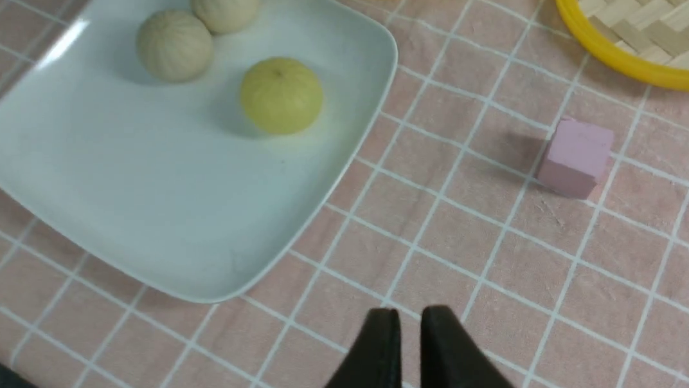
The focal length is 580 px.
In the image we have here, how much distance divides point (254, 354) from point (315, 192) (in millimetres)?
110

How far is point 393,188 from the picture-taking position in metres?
0.396

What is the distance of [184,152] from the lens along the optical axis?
0.420m

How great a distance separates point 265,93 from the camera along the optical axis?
0.383 meters

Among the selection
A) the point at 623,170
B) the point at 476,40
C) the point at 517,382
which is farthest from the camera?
the point at 476,40

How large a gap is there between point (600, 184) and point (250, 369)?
0.256 m

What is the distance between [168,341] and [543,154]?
27.5cm

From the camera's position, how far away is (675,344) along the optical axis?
0.335m

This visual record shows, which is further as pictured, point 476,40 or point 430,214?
point 476,40

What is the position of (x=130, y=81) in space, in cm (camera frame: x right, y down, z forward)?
(-15.8, -8.3, 44.7)

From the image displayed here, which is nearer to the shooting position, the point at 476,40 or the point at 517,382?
the point at 517,382

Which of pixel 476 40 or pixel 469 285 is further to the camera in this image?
pixel 476 40

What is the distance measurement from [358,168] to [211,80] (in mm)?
131

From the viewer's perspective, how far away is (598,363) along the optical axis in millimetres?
337

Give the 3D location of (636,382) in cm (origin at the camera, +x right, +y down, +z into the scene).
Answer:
(17.0, 11.0, 33.0)

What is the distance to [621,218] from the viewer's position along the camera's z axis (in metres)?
0.369

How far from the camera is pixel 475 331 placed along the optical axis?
13.89 inches

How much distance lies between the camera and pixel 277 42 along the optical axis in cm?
44.6

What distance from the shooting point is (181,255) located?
39.0cm

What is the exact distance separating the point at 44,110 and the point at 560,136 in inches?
14.21

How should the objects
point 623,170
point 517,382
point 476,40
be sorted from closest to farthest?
1. point 517,382
2. point 623,170
3. point 476,40

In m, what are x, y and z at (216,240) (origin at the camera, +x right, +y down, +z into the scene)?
(-0.084, 0.031, 0.392)

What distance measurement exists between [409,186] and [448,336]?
30.0 cm
